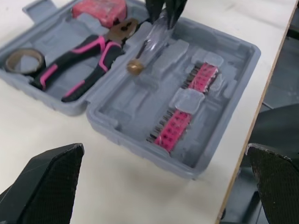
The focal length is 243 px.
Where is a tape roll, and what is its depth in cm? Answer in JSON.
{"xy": [19, 60], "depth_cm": 26.5}
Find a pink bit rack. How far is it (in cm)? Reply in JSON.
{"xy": [173, 130], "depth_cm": 21.8}
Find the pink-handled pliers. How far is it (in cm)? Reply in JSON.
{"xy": [79, 57], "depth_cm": 26.8}
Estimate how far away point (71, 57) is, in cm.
26.3
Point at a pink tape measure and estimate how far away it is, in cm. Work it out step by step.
Location: (101, 1)
Edge pixels: (79, 1), (126, 15)
Apparent size = √((126 − 79)² + (15 − 1)²) = 49 px
True size ≈ 6.5 cm
Distance = focal length × true size ÷ apparent size = 243 × 6.5 ÷ 49 = 32.2 cm
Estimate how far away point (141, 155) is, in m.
0.213
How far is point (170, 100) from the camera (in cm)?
24.7
